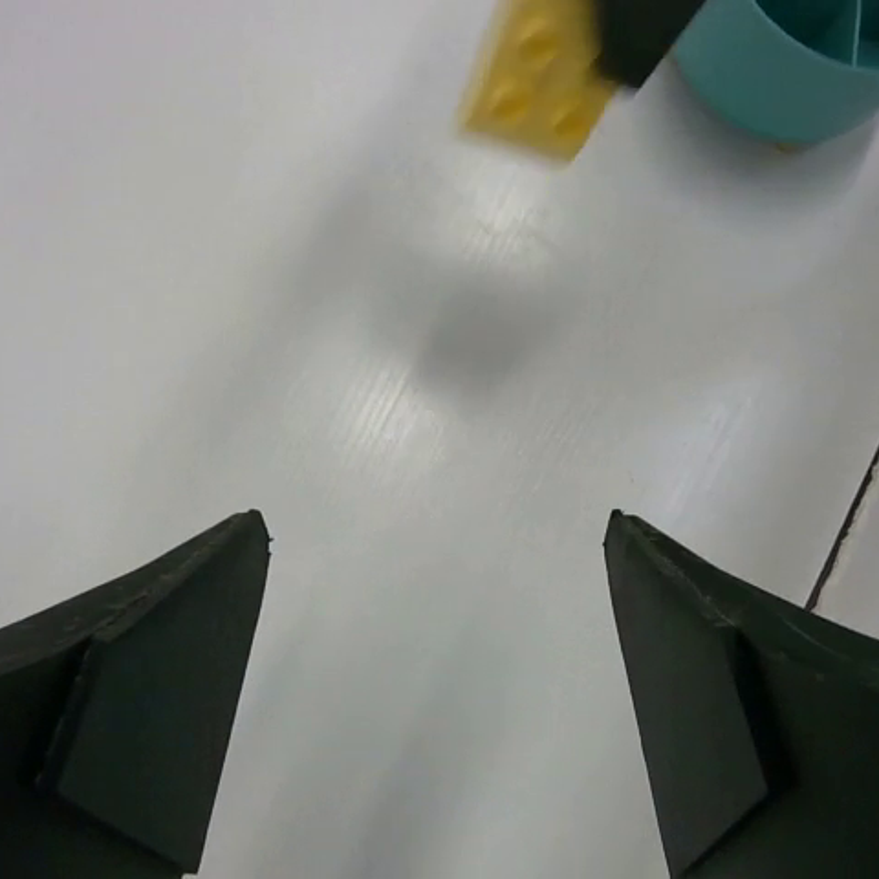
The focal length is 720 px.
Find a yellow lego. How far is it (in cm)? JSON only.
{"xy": [537, 96], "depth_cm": 17.3}
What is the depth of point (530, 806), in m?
0.388
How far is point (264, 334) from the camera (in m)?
0.395
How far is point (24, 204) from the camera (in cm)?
38.9
